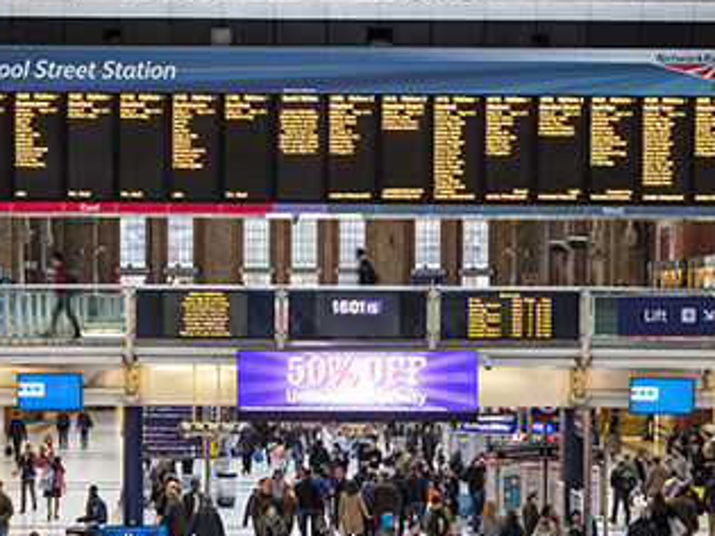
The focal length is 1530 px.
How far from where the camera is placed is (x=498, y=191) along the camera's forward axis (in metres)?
22.2

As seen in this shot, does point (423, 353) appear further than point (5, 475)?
No

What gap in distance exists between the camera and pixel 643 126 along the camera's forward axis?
22201 millimetres

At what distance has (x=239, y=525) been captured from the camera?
28.4m

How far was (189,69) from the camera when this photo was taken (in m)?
22.0

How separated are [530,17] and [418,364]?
18.3 ft

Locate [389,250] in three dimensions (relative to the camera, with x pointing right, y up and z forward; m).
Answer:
(1.21, 0.65, 58.95)

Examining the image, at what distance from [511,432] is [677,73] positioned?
717cm

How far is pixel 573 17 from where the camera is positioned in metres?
22.4

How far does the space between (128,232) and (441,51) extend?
3940cm

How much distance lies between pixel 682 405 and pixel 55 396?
8530mm

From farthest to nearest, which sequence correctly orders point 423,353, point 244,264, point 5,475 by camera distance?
point 244,264
point 5,475
point 423,353

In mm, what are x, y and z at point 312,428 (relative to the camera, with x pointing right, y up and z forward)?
(-1254, -4419, 42205)

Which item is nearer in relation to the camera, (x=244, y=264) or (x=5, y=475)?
(x=5, y=475)

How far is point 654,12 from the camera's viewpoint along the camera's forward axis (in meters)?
22.5

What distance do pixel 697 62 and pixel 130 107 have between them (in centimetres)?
817

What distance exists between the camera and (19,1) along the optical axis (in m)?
22.0

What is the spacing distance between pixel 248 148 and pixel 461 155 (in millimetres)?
3059

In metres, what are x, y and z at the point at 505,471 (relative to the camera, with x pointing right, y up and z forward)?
(2.44, -3.36, 25.37)

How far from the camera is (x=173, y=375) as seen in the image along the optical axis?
2146 cm

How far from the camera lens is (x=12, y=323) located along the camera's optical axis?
70.3 ft

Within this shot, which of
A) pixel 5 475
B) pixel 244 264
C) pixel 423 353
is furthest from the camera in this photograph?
pixel 244 264

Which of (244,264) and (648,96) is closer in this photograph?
(648,96)
